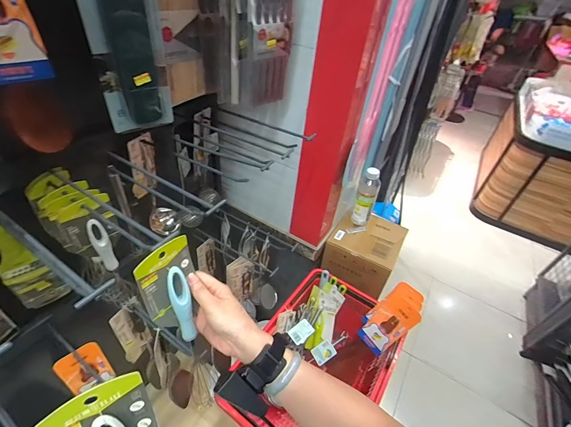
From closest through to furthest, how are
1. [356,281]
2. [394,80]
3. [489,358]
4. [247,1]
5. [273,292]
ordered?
[247,1]
[394,80]
[356,281]
[273,292]
[489,358]

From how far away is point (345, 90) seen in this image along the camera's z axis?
64.5 cm

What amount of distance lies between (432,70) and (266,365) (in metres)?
1.171

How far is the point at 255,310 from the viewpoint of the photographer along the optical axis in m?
1.237

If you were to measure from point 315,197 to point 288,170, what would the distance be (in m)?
0.114

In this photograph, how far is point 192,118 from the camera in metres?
0.704

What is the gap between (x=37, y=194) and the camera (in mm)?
478

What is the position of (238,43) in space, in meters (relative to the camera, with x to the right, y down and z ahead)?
(-0.087, -0.315, 0.541)

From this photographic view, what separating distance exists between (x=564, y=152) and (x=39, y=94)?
290.9 cm

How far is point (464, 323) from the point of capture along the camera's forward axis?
1.714 m

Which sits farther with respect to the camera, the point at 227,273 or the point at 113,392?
the point at 227,273

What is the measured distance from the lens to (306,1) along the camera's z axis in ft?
1.884

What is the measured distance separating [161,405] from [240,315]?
36.05 inches

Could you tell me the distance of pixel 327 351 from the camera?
85.3 centimetres

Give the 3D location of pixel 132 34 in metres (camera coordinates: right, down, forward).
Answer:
(-0.271, -0.318, 0.517)

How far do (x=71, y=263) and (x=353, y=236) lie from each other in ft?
2.522

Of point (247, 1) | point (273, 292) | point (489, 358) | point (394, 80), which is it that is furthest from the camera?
point (489, 358)

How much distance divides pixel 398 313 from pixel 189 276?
0.615m

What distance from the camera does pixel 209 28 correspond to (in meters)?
0.575

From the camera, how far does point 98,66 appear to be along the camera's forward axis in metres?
0.421

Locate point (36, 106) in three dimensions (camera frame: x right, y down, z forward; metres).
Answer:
(-0.327, -0.141, 0.384)

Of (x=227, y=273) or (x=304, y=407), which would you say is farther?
(x=227, y=273)

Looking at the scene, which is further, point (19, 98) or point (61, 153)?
point (61, 153)
